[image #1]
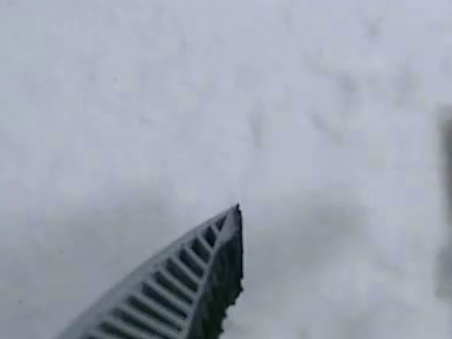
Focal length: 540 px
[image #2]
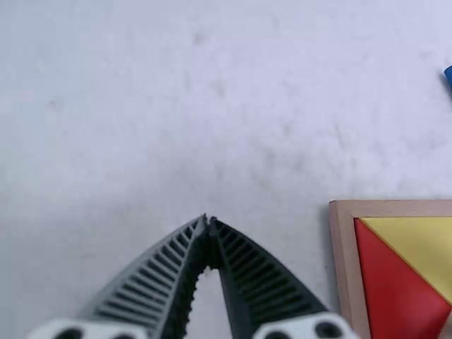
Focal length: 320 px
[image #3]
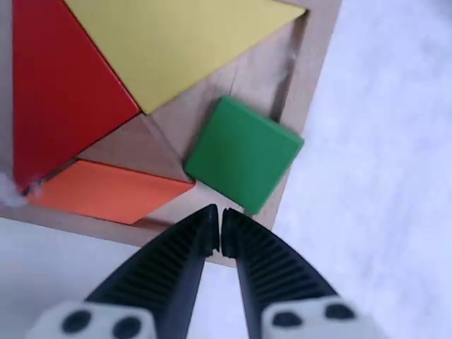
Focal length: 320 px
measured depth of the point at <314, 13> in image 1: 149 mm
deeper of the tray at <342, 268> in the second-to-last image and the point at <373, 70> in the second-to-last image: The point at <373, 70> in the second-to-last image
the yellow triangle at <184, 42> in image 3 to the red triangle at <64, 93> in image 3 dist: 51 mm
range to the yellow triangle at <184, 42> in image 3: 121 mm
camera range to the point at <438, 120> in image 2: 189 mm
